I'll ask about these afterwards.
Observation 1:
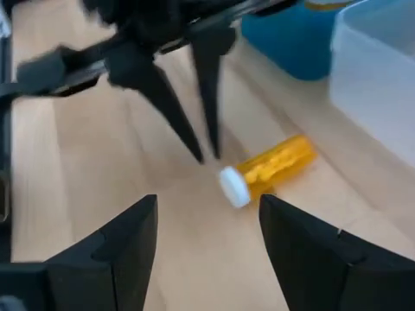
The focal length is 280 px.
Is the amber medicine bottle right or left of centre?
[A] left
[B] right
B
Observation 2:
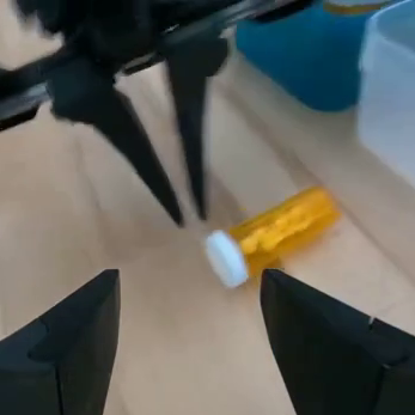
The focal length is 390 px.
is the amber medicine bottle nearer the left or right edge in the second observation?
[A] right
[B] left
A
